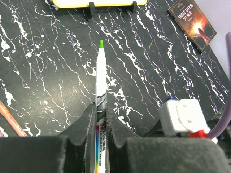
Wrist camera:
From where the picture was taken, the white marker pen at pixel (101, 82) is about 128 mm away.
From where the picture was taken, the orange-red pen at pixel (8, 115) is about 265 mm away.
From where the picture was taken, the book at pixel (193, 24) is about 627 mm away.
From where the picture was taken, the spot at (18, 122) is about 279 mm away.
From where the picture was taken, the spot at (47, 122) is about 304 mm away.
